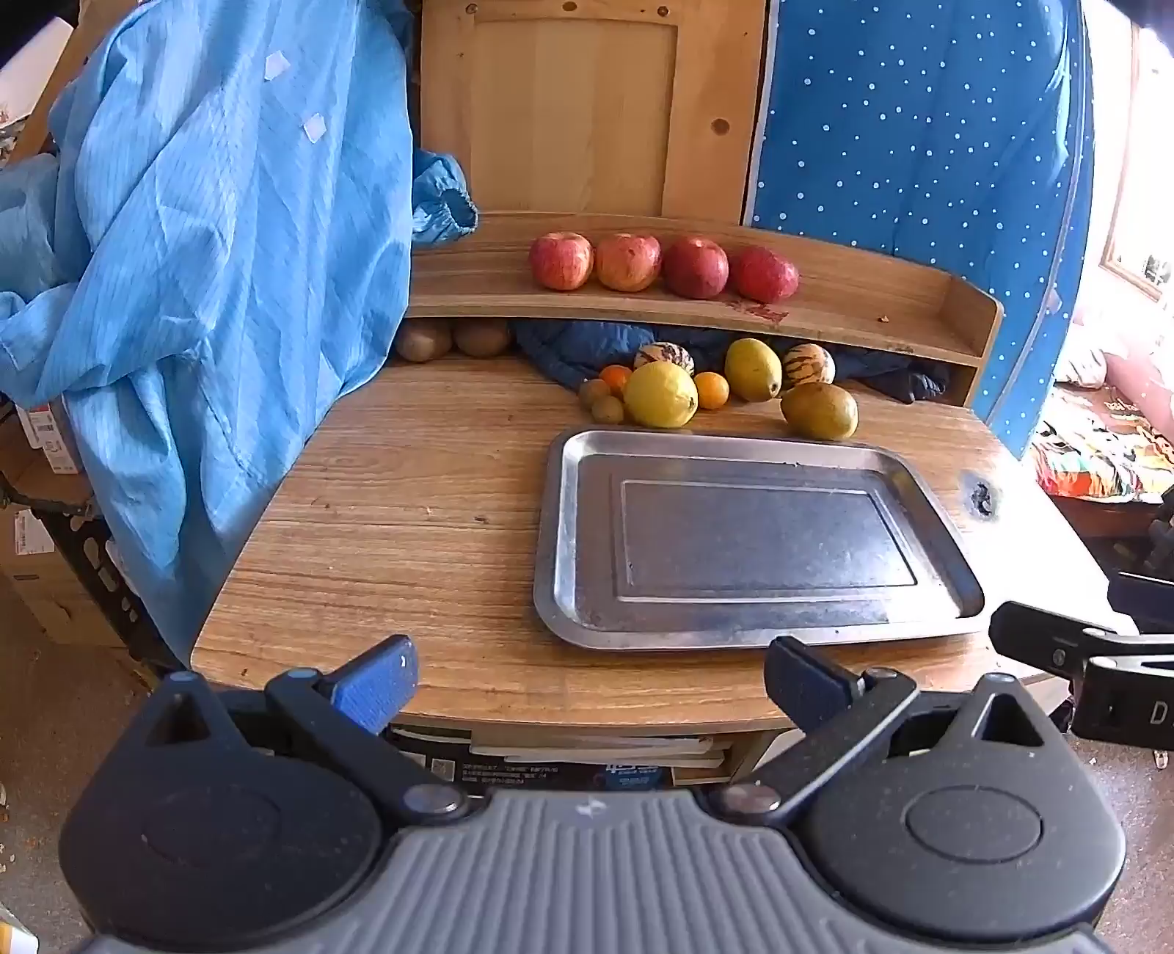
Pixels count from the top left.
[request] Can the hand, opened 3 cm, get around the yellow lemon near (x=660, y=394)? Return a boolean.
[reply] False
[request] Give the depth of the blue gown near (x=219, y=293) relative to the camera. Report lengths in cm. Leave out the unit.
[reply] 26.5
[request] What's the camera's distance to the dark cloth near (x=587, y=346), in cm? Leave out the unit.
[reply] 48.3
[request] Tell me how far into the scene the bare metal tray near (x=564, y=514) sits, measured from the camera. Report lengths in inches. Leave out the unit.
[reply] 13.6
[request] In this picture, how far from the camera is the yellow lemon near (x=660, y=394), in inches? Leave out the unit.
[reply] 16.1
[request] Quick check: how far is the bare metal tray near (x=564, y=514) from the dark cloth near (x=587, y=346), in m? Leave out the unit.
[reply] 0.206
